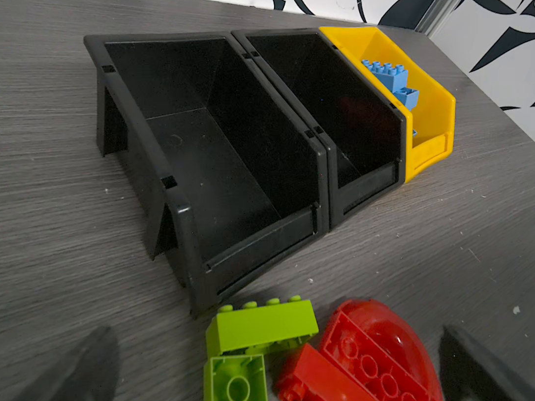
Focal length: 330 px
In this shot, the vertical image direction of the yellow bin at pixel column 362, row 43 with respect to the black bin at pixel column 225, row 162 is up.
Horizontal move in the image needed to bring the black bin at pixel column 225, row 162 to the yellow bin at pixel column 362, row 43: right.
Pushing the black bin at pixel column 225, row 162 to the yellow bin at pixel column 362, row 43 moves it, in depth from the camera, farther
